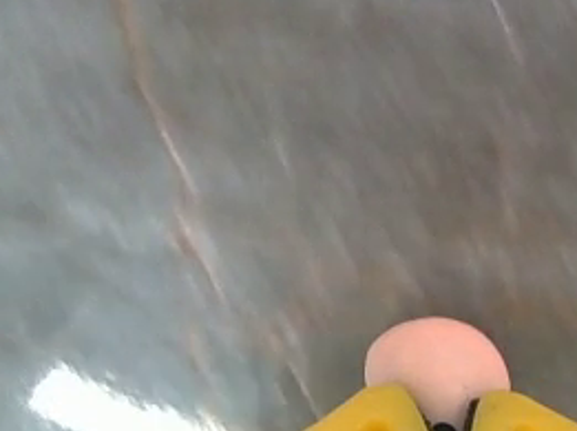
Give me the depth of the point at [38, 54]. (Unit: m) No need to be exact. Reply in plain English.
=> The picture puts the point at [38, 54] at a depth of 0.11 m.
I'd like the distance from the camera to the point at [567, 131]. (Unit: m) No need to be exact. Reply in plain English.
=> The camera is separated from the point at [567, 131] by 0.10 m.
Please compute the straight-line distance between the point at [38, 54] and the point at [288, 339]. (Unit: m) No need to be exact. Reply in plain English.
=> As the crow flies, the point at [38, 54] to the point at [288, 339] is 0.04 m.
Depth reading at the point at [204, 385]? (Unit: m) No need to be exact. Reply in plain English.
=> Relative to the camera, the point at [204, 385] sits at a depth of 0.11 m.
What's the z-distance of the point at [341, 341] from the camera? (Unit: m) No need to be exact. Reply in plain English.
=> The point at [341, 341] lies at roughly 0.11 m from the camera.
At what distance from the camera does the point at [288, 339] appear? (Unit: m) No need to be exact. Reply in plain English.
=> Along the camera's viewing axis, the point at [288, 339] is 0.11 m out.
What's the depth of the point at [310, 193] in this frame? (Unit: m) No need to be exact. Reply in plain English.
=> The point at [310, 193] has a depth from the camera of 0.10 m.
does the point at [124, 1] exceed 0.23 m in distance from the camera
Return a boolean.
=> false
